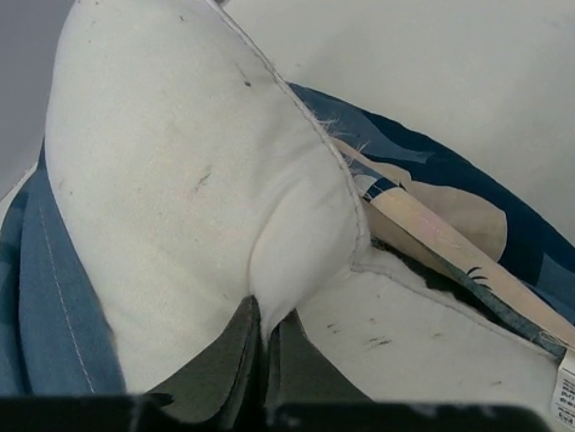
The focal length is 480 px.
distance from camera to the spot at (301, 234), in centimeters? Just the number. 13.3
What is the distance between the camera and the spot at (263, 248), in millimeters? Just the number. 135
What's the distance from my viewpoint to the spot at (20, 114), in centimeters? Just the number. 41.8
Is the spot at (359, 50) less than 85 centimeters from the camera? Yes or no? yes
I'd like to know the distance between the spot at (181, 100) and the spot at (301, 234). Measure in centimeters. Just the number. 5.8
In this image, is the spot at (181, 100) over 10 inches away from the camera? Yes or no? no
